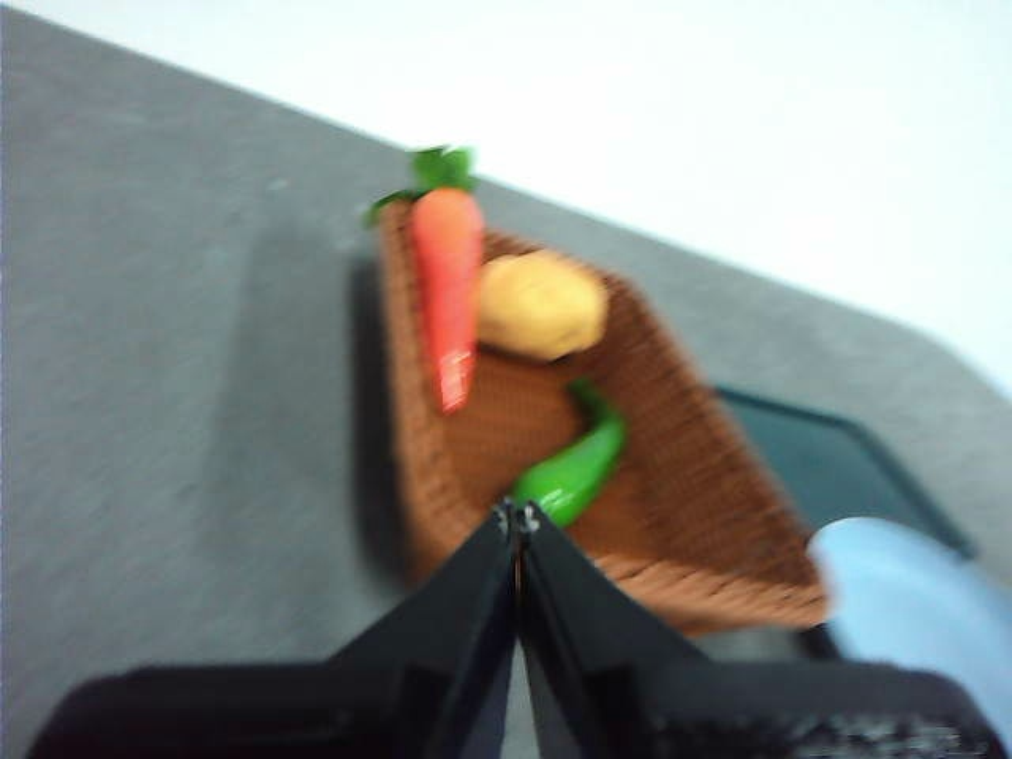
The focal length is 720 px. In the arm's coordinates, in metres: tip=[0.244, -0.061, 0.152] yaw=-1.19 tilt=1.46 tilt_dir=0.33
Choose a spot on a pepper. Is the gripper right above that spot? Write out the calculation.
Pepper: at (576, 465)
Spot straight below the gripper: below the picture
Gap right in the picture ≈ 0.065 m
Gap up in the picture ≈ 0.169 m
Picture right, in the arm's axes = (cos(yaw), sin(yaw)) = (cos(-1.19), sin(-1.19)) = (0.372, -0.928)
Picture up, in the arm's axes = (-sin(yaw), cos(yaw)) = (0.928, 0.372)
Move = gap right × picture right + gap up × picture up = 0.065 × (0.372, -0.928) + 0.169 × (0.928, 0.372) = (0.181, 0.003) m
New position = tip + move = (0.244, -0.061) + (0.181, 0.003) = (0.425, -0.058) m
Distance to move = √(0.181² + 0.003²) = 0.181 m
Lined up (within 0.02 m)? 0.181 ≥ 0.02, so no
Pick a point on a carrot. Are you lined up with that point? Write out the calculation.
Carrot: at (448, 286)
Spot straight below the gripper: below the picture
Gap right in the picture ≈ -0.015 m
Gap up in the picture ≈ 0.264 m
Picture right, in the arm's axes = (cos(yaw), sin(yaw)) = (cos(-1.19), sin(-1.19)) = (0.372, -0.928)
Picture up, in the arm's axes = (-sin(yaw), cos(yaw)) = (0.928, 0.372)
Move = gap right × picture right + gap up × picture up = -0.015 × (0.372, -0.928) + 0.264 × (0.928, 0.372) = (0.239, 0.112) m
New position = tip + move = (0.244, -0.061) + (0.239, 0.112) = (0.483, 0.051) m
Distance to move = √(0.239² + 0.112²) = 0.264 m
Lined up (within 0.02 m)? 0.264 ≥ 0.02, so no
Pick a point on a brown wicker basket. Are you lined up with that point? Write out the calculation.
Brown wicker basket: at (694, 459)
Spot straight below the gripper: below the picture
Gap right in the picture ≈ 0.140 m
Gap up in the picture ≈ 0.218 m
Picture right, in the arm's axes = (cos(yaw), sin(yaw)) = (cos(-1.19), sin(-1.19)) = (0.372, -0.928)
Picture up, in the arm's axes = (-sin(yaw), cos(yaw)) = (0.928, 0.372)
Move = gap right × picture right + gap up × picture up = 0.140 × (0.372, -0.928) + 0.218 × (0.928, 0.372) = (0.254, -0.049) m
New position = tip + move = (0.244, -0.061) + (0.254, -0.049) = (0.498, -0.110) m
Distance to move = √(0.254² + (-0.049)²) = 0.259 m
Lined up (within 0.02 m)? 0.259 ≥ 0.02, so no
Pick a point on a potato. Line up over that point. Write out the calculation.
Potato: at (543, 305)
Spot straight below the gripper: below the picture
Gap right in the picture ≈ 0.042 m
Gap up in the picture ≈ 0.290 m
Picture right, in the arm's axes = (cos(yaw), sin(yaw)) = (cos(-1.19), sin(-1.19)) = (0.372, -0.928)
Picture up, in the arm's axes = (-sin(yaw), cos(yaw)) = (0.928, 0.372)
Move = gap right × picture right + gap up × picture up = 0.042 × (0.372, -0.928) + 0.290 × (0.928, 0.372) = (0.285, 0.069) m
New position = tip + move = (0.244, -0.061) + (0.285, 0.069) = (0.529, 0.008) m
Distance to move = √(0.285² + 0.069²) = 0.293 m
Already lined up (within 0.02 m)? 0.293 ≥ 0.02, so no
